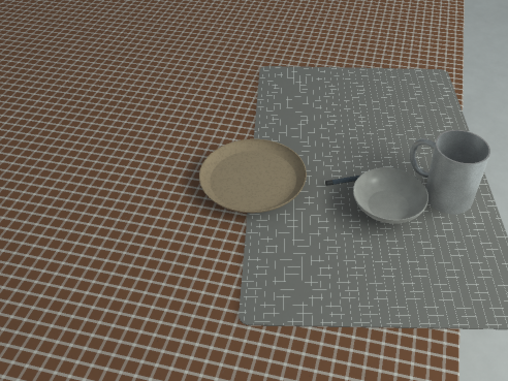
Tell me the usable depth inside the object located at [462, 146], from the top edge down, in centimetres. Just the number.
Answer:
10
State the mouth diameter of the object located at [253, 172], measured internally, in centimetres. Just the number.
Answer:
18
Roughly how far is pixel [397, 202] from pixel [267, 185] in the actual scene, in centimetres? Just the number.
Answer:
22
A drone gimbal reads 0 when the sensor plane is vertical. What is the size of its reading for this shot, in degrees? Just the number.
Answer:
44
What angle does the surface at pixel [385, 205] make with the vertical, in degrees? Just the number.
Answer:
90
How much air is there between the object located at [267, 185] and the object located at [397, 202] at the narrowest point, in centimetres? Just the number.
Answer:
8
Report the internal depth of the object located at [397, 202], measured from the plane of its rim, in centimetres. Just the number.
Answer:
3
